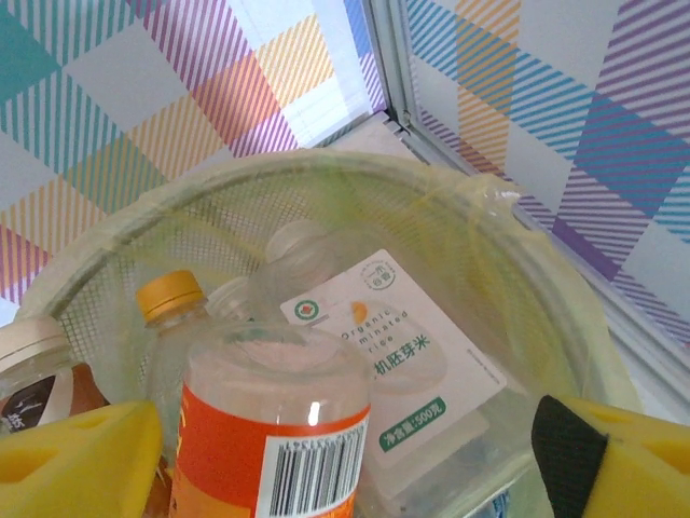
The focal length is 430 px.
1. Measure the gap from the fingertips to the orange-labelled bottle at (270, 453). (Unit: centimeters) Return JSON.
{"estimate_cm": 3.1}
